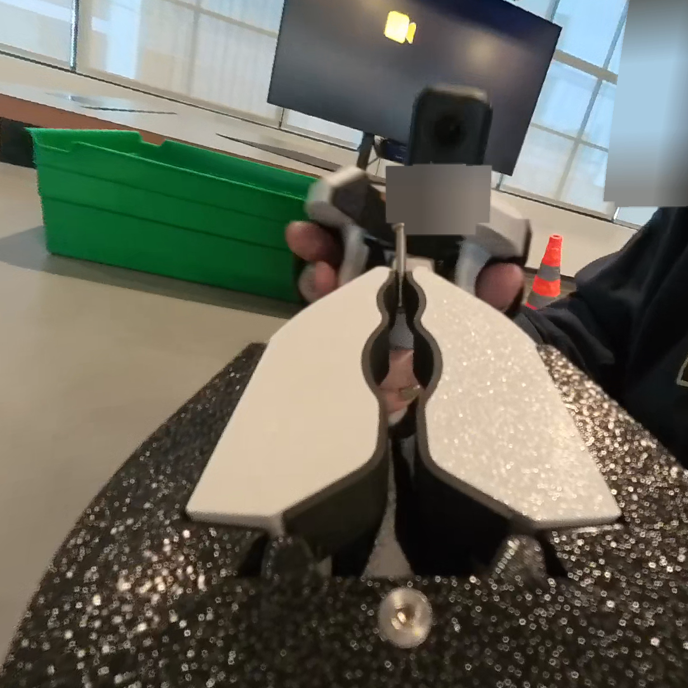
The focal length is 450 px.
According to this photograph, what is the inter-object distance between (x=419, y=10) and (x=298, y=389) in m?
3.006

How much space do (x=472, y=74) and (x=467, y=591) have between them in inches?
123.10

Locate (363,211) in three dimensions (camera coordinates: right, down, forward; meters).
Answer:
(0.008, -0.050, 0.163)

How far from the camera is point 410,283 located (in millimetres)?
116

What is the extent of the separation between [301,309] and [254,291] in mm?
47

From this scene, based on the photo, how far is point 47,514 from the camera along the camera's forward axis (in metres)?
0.195

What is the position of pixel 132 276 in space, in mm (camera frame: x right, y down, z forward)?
(-185, -64, 424)

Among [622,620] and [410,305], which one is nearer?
[622,620]

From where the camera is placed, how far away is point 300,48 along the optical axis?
2365 mm

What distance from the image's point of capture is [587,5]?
139.99 inches

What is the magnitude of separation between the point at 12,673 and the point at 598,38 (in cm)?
522.5

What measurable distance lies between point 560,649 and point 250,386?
6.2cm

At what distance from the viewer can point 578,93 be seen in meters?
3.875

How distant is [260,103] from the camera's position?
3676 millimetres

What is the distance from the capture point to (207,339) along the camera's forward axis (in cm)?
34.8

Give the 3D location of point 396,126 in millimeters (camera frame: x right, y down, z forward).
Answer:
(327, -1350, 2625)

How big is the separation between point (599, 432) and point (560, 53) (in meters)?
4.938

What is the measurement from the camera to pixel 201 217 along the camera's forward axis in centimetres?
40.1

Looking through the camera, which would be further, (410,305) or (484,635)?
(410,305)

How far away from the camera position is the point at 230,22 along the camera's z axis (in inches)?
134.63
